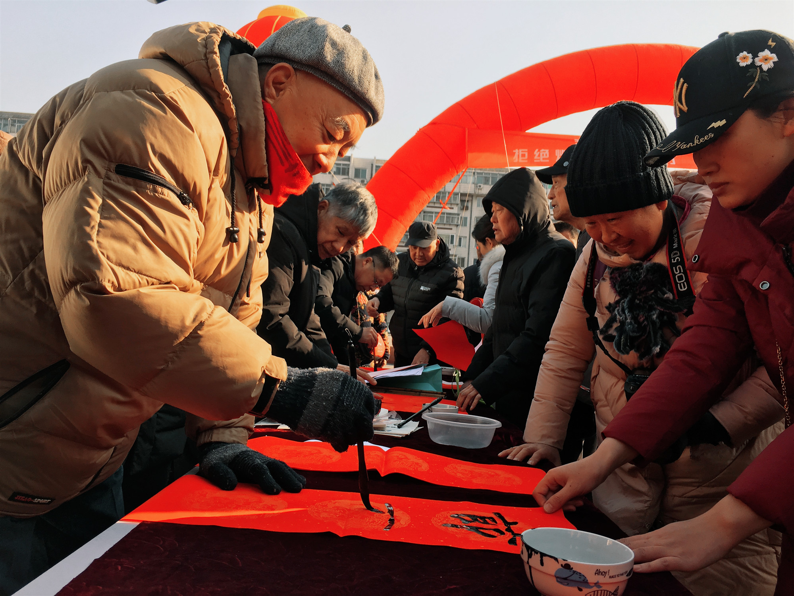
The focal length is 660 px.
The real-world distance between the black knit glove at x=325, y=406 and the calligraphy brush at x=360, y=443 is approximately 4.0in.
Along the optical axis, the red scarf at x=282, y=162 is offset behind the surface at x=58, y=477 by 8.3in.
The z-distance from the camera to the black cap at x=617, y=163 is 56.0in.
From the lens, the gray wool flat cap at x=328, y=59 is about 48.3in away.
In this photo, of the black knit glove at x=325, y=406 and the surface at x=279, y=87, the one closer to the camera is the black knit glove at x=325, y=406.
